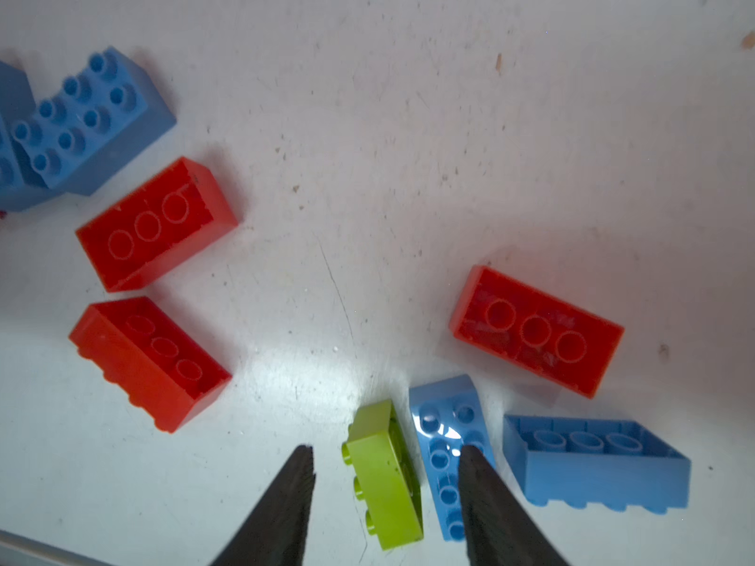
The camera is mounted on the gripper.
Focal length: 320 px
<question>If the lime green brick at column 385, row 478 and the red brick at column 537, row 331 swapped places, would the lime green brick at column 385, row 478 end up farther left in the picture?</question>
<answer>no</answer>
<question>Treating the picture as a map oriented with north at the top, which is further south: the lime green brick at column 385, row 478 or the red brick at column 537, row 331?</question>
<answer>the lime green brick</answer>
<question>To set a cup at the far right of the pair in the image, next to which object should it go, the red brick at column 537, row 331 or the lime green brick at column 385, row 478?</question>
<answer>the red brick</answer>
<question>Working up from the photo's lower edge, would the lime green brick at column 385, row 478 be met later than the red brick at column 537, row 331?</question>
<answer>no</answer>
